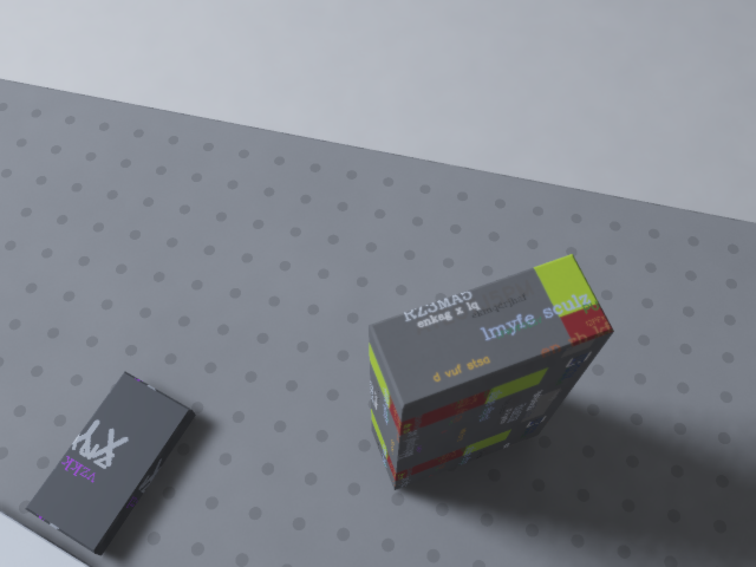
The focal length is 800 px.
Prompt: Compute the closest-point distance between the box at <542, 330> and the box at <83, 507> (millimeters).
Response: roughly 68 millimeters

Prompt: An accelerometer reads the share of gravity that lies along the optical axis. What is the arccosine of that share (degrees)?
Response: roughly 25 deg

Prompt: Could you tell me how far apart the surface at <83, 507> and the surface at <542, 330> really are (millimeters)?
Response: roughly 180 millimeters

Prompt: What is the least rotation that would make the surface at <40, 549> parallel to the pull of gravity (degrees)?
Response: roughly 90 deg

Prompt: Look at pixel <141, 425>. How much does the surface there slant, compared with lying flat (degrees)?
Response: roughly 0 deg

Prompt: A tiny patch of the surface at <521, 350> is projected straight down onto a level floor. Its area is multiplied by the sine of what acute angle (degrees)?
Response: roughly 90 deg

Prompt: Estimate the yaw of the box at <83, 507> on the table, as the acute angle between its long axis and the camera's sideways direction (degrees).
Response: roughly 61 deg

